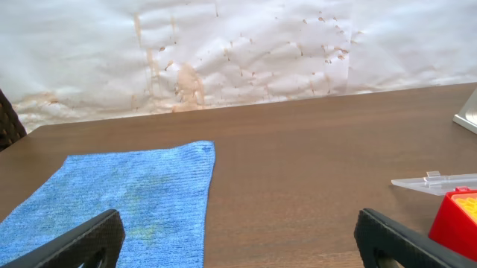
Compute the lateral displacement of the cloth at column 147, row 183 from the center of the fingertips. Report lengths in centimeters. Answer: 15.0 cm left
Robot self-check: advance 48 cm in gripper direction; still short of the cloth? True or false? Answer: false
